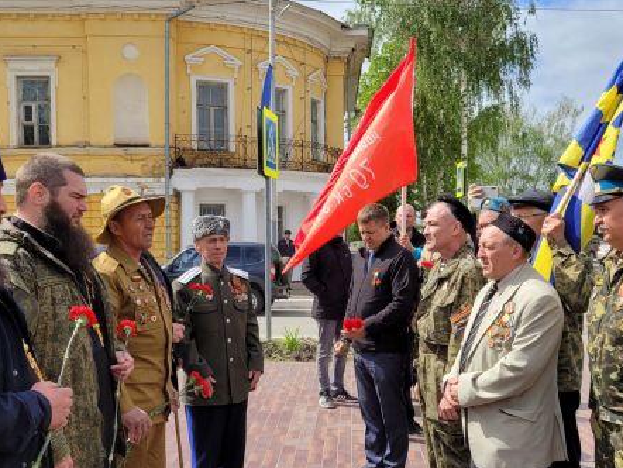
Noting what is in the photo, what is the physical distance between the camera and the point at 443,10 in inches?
945

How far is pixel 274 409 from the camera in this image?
8224mm

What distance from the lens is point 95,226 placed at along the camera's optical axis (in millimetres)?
25348

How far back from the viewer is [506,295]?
3511mm

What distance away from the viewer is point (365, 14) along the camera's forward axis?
26221 mm

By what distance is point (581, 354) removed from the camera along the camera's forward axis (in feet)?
14.7

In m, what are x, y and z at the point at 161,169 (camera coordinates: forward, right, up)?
(26.31, -5.23, 2.24)

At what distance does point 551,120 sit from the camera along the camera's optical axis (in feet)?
157

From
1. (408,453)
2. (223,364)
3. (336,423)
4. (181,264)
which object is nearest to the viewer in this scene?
(223,364)

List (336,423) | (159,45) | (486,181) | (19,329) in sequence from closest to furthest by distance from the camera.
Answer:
(19,329)
(336,423)
(159,45)
(486,181)

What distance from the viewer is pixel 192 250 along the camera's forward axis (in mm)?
18393

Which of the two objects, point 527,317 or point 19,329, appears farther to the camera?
point 527,317

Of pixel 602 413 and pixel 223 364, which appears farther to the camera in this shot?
pixel 223 364

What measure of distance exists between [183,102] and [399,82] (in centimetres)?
2194

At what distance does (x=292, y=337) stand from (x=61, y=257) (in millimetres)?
8998

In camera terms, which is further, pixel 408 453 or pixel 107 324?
pixel 408 453

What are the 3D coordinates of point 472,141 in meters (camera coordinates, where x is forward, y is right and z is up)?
(28.67, 6.25, 3.57)

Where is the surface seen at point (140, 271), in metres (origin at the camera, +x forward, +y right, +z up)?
(4.30, -0.98, -0.21)

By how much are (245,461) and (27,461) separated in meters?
4.19

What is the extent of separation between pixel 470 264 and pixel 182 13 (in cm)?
2295

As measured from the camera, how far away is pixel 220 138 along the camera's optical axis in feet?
89.8

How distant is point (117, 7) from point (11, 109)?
5166 millimetres

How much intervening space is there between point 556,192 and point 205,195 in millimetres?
22873
